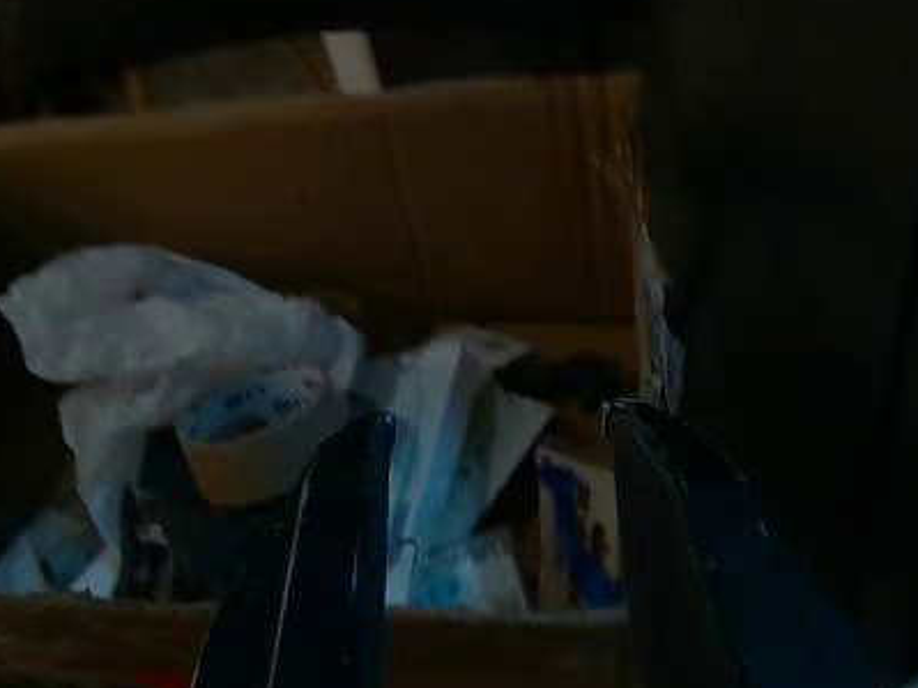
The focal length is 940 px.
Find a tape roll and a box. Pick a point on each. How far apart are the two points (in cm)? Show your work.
Tape roll: at (249, 436), depth: about 40.9 cm
Box: at (454, 201), depth: about 52.7 cm
Difference in the image plane: about 14.8 cm
Depth difference = 52.7 - 40.9 = 11.8 cm
Distance = sqrt(difference in the image plane^2 + depth difference^2) = sqrt(14.8^2 + 11.8^2) = 18.9 cm
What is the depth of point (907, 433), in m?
0.576
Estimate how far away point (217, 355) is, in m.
0.465
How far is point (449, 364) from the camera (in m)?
0.489
